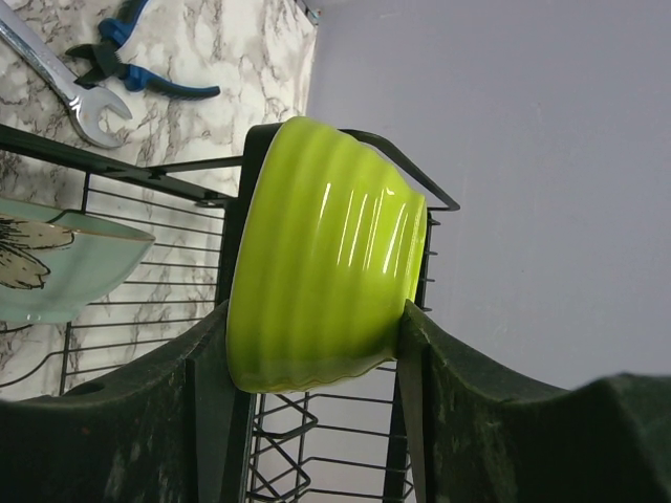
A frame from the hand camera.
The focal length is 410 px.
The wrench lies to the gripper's left.
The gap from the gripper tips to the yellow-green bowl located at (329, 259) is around 3.6 cm.
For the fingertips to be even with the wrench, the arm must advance 22.1 cm.
